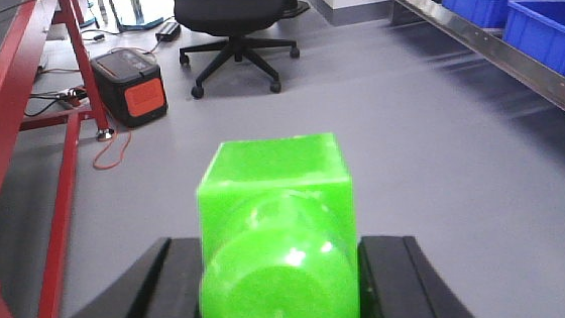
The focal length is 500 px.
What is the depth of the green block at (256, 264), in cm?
9.4
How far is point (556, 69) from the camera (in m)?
1.71
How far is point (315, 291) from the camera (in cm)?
8.6
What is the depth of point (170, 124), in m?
2.27
